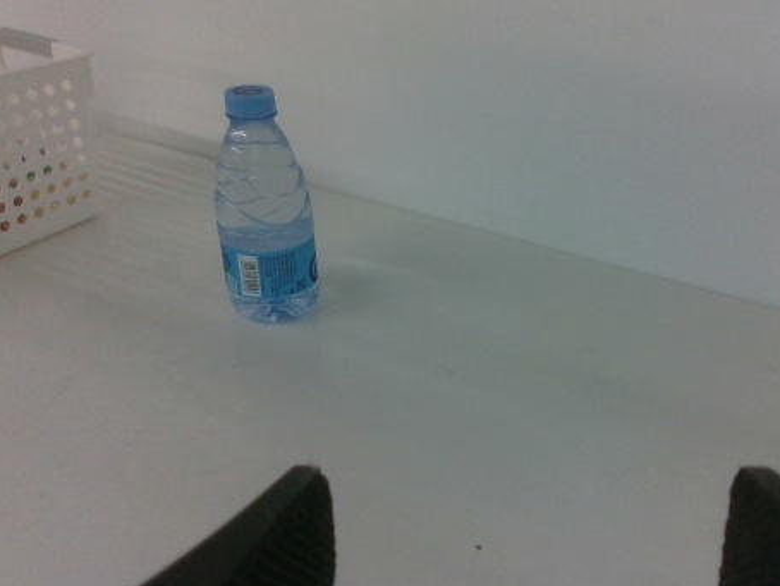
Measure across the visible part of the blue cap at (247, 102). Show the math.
Physical size ≈ 3.0 cm
Edges: (225, 102), (274, 102)
Size in the image = 274 - 225 = 49 px
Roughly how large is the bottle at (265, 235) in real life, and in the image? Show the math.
Physical size ≈ 16.6 cm
Edges: (252, 86), (274, 323)
Size in the image = sqrt((274 - 252)^2 + (323 - 86)^2) = 238 px
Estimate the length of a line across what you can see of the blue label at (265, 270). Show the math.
Physical size ≈ 6.3 cm
Edges: (225, 274), (316, 267)
Size in the image = sqrt((316 - 225)^2 + (274 - 267)^2) = 91 px
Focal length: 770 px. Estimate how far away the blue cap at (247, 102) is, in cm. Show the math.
Depth = focal length * physical size / size in the image = 770 * 3.0 / 49 = 47.1 cm
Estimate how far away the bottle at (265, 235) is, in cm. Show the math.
Depth = focal length * physical size / size in the image = 770 * 16.6 / 238 = 53.7 cm
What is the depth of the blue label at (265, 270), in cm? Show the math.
Depth = focal length * physical size / size in the image = 770 * 6.3 / 91 = 53.3 cm
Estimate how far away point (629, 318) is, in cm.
60.8
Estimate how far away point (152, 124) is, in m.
0.867
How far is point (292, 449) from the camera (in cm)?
45.7
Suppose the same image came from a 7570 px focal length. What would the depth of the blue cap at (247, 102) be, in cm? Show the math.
Depth = focal length * physical size / size in the image = 7570 * 3.0 / 49 = 463.5 cm
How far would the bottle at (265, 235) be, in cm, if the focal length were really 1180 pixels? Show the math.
Depth = focal length * physical size / size in the image = 1180 * 16.6 / 238 = 82.3 cm
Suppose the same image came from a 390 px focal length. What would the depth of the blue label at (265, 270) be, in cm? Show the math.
Depth = focal length * physical size / size in the image = 390 * 6.3 / 91 = 27.0 cm
